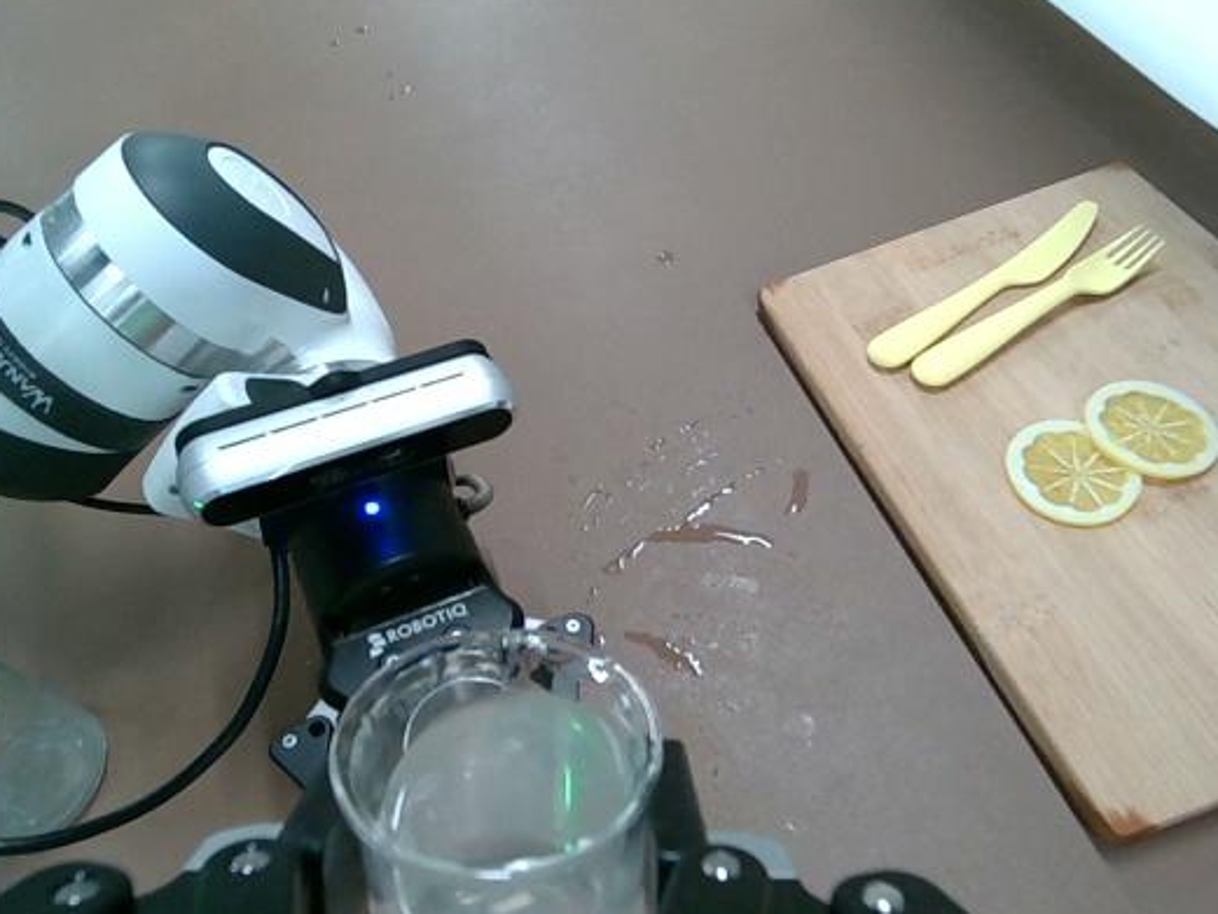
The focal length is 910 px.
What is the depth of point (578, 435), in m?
0.518
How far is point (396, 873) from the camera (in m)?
0.129
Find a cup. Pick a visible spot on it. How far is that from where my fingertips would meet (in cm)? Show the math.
Where the fingertips would meet: at (513, 790), depth ~ 16.4 cm
Cup: at (499, 753), depth ~ 15.5 cm
Forward = object depth - fingertip depth = 15.5 - 16.4 = -0.9 cm
Right of the fingertips ~ -0.2 cm
Down from the fingertips ~ -0.9 cm
Straight-line distance = sqrt(forward**2 + right**2 + down**2) = sqrt((-0.9)**2 + (-0.2)**2 + (-0.9)**2) = 1.3 cm
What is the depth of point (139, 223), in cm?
28.9
